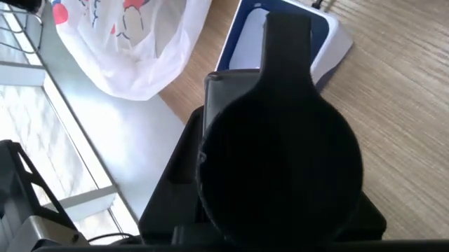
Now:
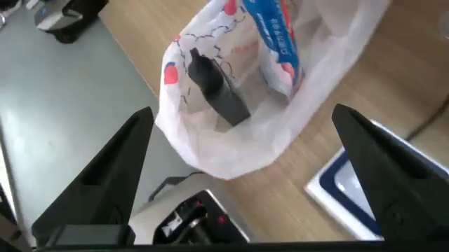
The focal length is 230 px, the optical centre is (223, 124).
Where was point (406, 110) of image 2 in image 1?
out of view
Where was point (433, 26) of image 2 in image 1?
out of view
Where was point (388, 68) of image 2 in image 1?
out of view
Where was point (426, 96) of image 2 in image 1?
out of view
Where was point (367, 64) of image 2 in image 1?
out of view
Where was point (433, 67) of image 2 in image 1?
out of view
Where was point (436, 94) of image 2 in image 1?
out of view
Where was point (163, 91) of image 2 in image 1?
[66, 30]
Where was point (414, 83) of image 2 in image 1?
out of view
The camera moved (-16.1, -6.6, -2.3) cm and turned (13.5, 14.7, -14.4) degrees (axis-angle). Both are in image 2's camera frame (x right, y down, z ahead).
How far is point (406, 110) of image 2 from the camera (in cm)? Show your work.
In image 1: out of view, so can't triangulate
Depth by eye ≈ 27.6 cm
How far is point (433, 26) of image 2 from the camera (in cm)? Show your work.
In image 1: out of view, so can't triangulate
Depth by eye ≈ 29.5 cm
